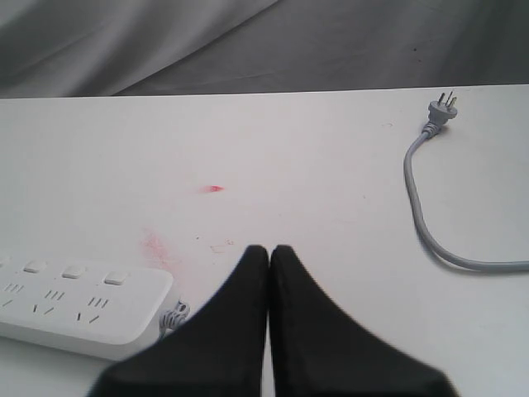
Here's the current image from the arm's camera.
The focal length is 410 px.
Right or left: which way to slide the gripper toward the power strip at <79, 306>?
a: right
b: left

b

Camera-to-power strip at <79, 306> range?
a: 481 millimetres
b: 736 millimetres
c: 1126 millimetres
d: 315 millimetres

d

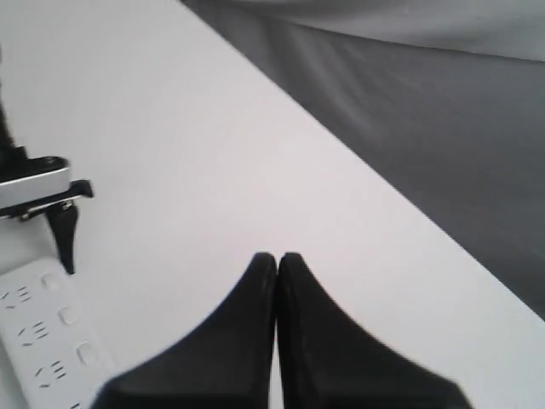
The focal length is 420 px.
Right or left: which way to slide the gripper toward the power strip at <61, 362>?
a: right
b: left

b

Camera-to-power strip at <61, 362> range?
a: 180 millimetres
b: 377 millimetres
c: 86 millimetres
d: 791 millimetres

b

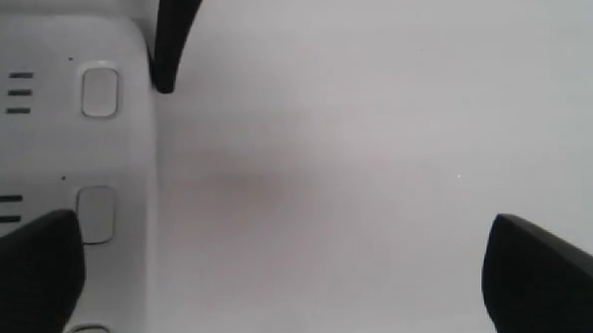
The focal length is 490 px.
Right or left: which way to slide the gripper toward the power strip at <58, 126>?
a: left
b: right

a

Camera-to-power strip at <58, 126> range?
a: 293 millimetres
b: 164 millimetres

b

